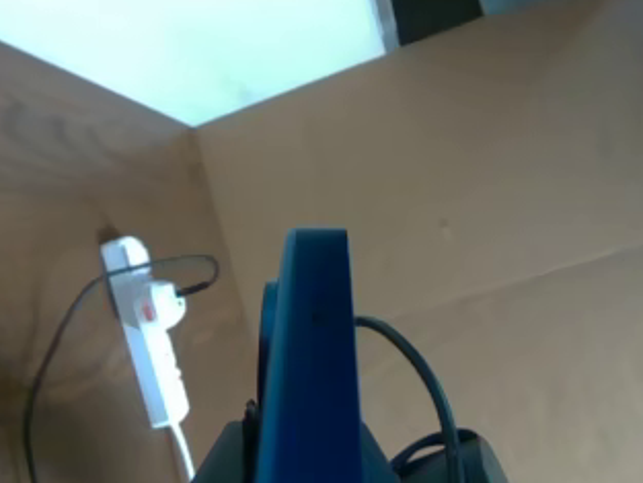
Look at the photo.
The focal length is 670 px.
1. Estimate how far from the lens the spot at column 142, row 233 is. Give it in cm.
84.4 centimeters
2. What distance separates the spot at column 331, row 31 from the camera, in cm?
90.0 centimeters
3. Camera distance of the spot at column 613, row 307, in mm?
1006 millimeters
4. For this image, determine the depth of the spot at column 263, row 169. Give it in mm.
1130 millimeters
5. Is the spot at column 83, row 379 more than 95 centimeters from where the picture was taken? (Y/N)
N
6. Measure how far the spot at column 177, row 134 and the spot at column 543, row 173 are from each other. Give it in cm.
58.3 centimeters
